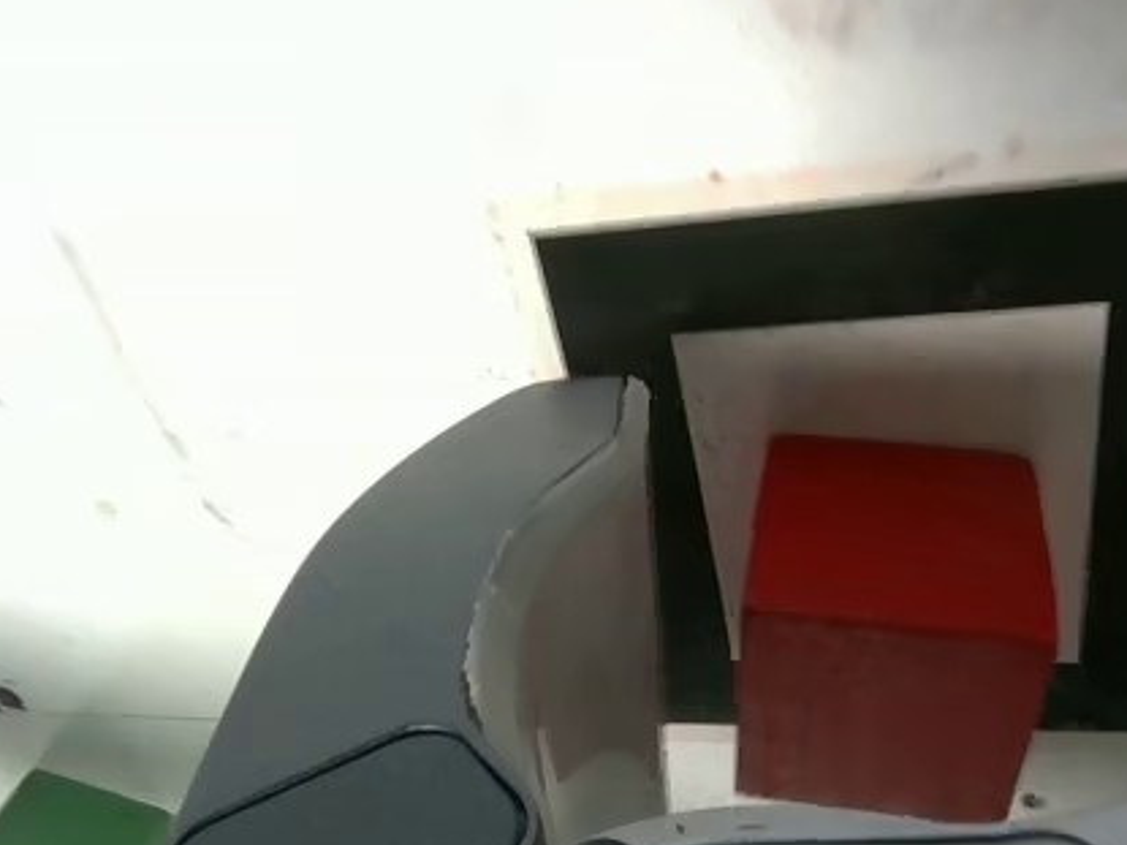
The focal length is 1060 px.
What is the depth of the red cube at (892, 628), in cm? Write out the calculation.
True size ≈ 3.8 cm
Opposite edges: (746, 615), (1054, 643)
Apparent size = √((1054 − 746)² + (643 − 615)²) = 309 px
Distance = focal length × true size / apparent size = 1060 × 3.8 / 309 = 13.0 cm
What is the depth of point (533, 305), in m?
0.162
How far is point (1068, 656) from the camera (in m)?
0.185
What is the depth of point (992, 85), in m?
0.130
